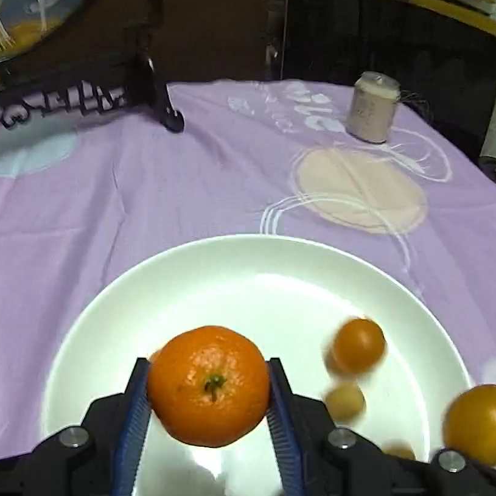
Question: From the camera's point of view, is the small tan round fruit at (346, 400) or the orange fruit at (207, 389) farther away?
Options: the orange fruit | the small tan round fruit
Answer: the small tan round fruit

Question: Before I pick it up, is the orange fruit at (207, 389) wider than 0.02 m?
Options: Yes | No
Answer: Yes

